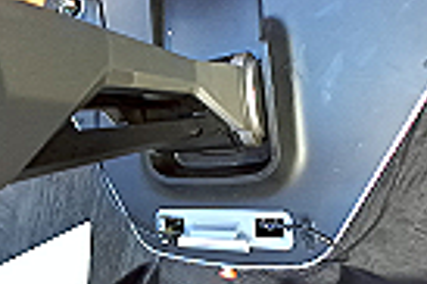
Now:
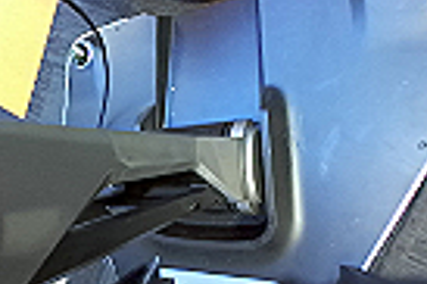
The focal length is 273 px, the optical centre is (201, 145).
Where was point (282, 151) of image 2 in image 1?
[284, 83]
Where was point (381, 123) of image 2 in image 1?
[385, 45]
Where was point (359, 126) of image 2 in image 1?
[363, 50]
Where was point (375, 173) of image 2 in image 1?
[378, 96]
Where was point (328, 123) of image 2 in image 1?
[331, 50]
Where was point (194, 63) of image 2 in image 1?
[191, 4]
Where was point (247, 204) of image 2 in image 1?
[250, 135]
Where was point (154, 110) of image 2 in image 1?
hidden
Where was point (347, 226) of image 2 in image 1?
[350, 151]
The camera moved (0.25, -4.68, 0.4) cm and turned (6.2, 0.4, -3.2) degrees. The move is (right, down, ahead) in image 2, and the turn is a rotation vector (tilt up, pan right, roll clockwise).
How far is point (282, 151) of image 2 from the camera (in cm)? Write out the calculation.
Match in image 1: (284, 83)
Lens distortion: small
Corrected for the turn = (284, 83) rotated by (-6.2, -0.4, 3.2) degrees = (283, 118)
Disparity in y = 118 - 151 = -33 px
Pixels from centre = 118 - 145 = -27 px
Depth = (focal length * move down - pixels from centre * move ahead) / disparity = (273 * (-4.68) - (-27) * 0.4) / (-33) = (-1277.64 - (-10.8)) / (-33) = -1266.84 / (-33) = 38.4 cm
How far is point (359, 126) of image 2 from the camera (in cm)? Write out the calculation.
Match in image 1: (363, 50)
Lens distortion: small
Corrected for the turn = (363, 50) rotated by (-6.2, -0.4, 3.2) degrees = (360, 91)
Disparity in y = 91 - 126 = -35 px
Pixels from centre = 91 - 145 = -54 px
Depth = (focal length * move down - pixels from centre * move ahead) / disparity = (273 * (-4.68) - (-54) * 0.4) / (-35) = (-1277.64 - (-21.6)) / (-35) = -1256.04 / (-35) = 35.9 cm
